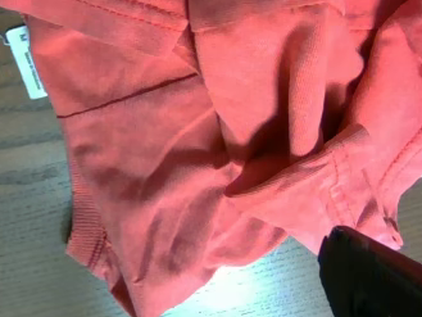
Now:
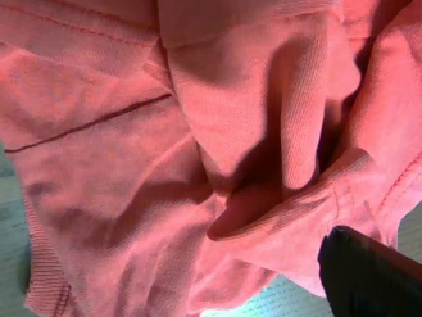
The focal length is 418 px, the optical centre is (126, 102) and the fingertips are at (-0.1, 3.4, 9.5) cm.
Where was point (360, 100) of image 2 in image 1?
[362, 84]
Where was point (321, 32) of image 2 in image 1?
[320, 21]
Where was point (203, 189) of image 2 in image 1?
[221, 156]
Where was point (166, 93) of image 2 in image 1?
[192, 72]
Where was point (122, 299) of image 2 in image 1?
[150, 245]
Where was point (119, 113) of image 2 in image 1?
[153, 88]
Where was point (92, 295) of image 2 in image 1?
[125, 240]
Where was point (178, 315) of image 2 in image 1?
[197, 263]
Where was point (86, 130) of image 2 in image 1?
[124, 101]
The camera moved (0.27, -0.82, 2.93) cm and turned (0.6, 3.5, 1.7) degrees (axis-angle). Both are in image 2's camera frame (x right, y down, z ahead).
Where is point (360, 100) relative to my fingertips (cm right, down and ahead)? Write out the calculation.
In image 1: (362, 84)
Lens distortion: small
With the camera's turn undone = (362, 84) rotated by (-0.6, -3.5, -1.7) degrees = (329, 82)
Parallax in x = 329 − 360 = -31 px
Pixels from centre = 329 − 126 = 203 px
Depth = (focal length × move right − pixels from centre × move ahead) / parallax = (418 × 0.27 − 203 × 2.93) / (-31) = (112.86 − 594.79) / (-31) = -481.93 / (-31) = 15.5 cm
Right of the camera = (x − centre x) × depth / focal length = (360 − 126) × 15.5 / 418 = 8.7 cm
Down from the camera = (y − centre y) × depth / focal length = (100 − 102) × 15.5 / 418 = -0.1 cm
Offset = (right, down, depth) − fingertips = (8.7, -0.1, 15.5) − (-0.1, 3.4, 9.5) = (8.8, -3.5, 6.0) cm
Is that point where the fingertips would close? no
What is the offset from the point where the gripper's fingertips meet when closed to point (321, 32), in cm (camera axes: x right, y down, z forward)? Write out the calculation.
In image 1: (320, 21)
Lens distortion: small
With the camera's turn undone = (320, 21) rotated by (-0.6, -3.5, -1.7) degrees = (287, 22)
Parallax in x = 287 − 321 = -34 px
Pixels from centre = 287 − 126 = 161 px
Depth = (focal length × move right − pixels from centre × move ahead) / parallax = (418 × 0.27 − 161 × 2.93) / (-34) = (112.86 − 471.73) / (-34) = -358.87 / (-34) = 10.6 cm
Right of the camera = (x − centre x) × depth / focal length = (321 − 126) × 10.6 / 418 = 4.9 cm
Down from the camera = (y − centre y) × depth / focal length = (32 − 102) × 10.6 / 418 = -1.8 cm
Offset = (right, down, depth) − fingertips = (4.9, -1.8, 10.6) − (-0.1, 3.4, 9.5) = (5.0, -5.2, 1.1) cm
Is that point where the fingertips would close? no
